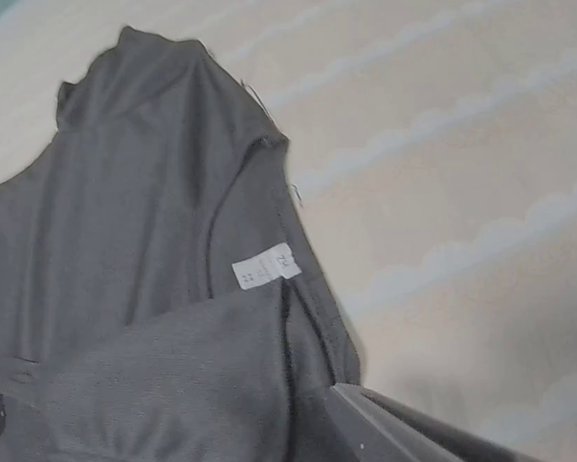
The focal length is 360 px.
Question: How far would I have to move to get from the surface at (5,35) to the surface at (336,68) in a straight line (inches)? Leave out the unit.
Answer: 40.2

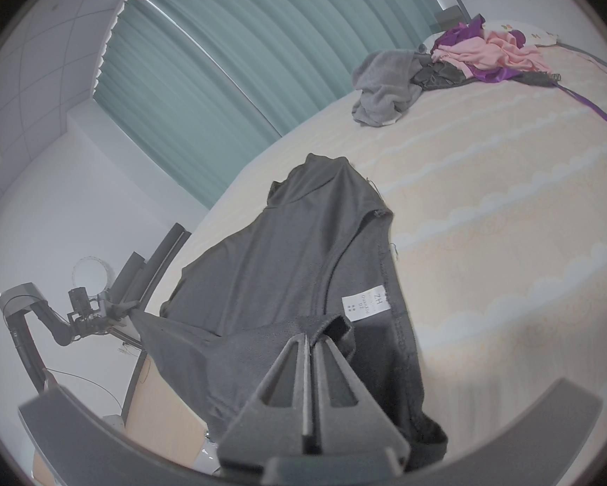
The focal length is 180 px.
Question: How far would I have to move to get from the surface at (162,144) to the surface at (383,205) in a straight line (inches)? Leave out the unit.
Answer: 107.1

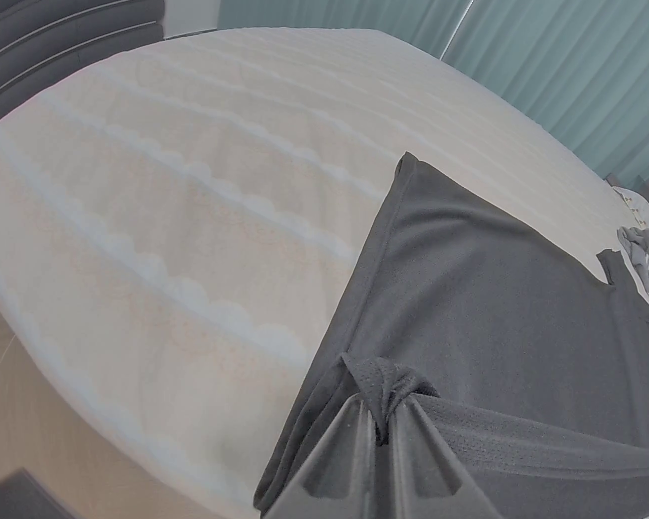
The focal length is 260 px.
Question: How far would I have to move to get from the surface at (276,457) to the surface at (452,63) in a straight line (inches)? Leave out the unit.
Answer: 68.9

